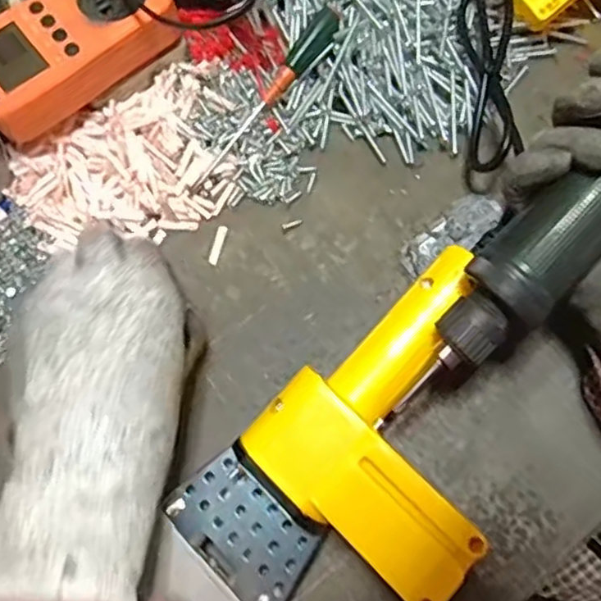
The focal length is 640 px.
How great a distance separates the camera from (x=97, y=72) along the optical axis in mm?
368

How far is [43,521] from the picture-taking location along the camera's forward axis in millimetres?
255

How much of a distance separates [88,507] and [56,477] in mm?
17

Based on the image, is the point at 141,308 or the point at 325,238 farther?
the point at 325,238

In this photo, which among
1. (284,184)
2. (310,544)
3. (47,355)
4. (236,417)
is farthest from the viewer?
(284,184)

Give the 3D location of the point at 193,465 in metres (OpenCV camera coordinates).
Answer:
(-0.055, 0.083, 0.345)

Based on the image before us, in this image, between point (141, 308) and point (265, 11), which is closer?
point (141, 308)

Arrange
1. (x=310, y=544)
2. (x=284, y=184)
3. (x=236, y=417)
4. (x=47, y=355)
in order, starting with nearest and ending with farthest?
(x=47, y=355) → (x=310, y=544) → (x=236, y=417) → (x=284, y=184)

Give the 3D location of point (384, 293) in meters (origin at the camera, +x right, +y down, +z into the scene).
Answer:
(0.050, -0.005, 0.375)

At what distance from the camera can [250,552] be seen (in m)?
0.315

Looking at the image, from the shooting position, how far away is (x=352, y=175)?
1.314ft

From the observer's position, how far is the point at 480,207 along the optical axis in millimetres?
385

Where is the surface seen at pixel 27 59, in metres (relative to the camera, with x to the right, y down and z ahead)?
(-0.157, -0.139, 0.359)

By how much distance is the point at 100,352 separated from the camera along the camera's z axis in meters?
0.283

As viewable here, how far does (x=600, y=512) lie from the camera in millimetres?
334

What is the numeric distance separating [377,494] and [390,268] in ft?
0.445

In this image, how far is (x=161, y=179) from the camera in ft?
1.275

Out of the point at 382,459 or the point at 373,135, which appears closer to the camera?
the point at 382,459

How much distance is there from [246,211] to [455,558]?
22.0cm

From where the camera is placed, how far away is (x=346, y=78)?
1.325 ft

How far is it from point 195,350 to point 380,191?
152mm

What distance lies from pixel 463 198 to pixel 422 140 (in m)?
0.047

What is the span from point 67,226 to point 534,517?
0.997 feet
